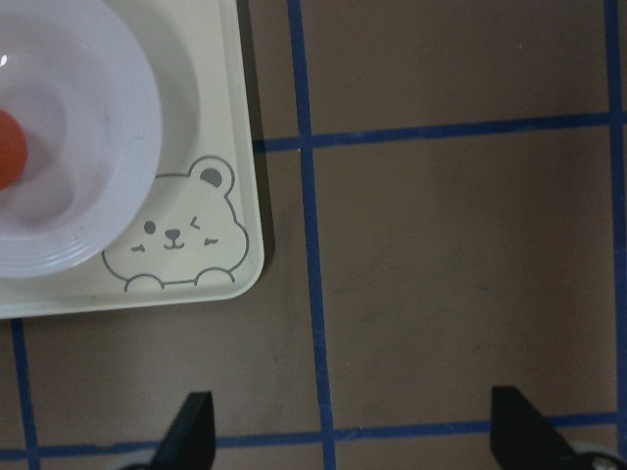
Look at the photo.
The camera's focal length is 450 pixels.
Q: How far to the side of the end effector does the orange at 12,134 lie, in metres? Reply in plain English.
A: Lining my fingers up with the orange at 12,134 takes a sideways move of 0.238 m to the left.
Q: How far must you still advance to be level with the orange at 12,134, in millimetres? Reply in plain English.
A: Depth-wise, along the approach, the orange at 12,134 lies in front of the fingers by 187 mm.
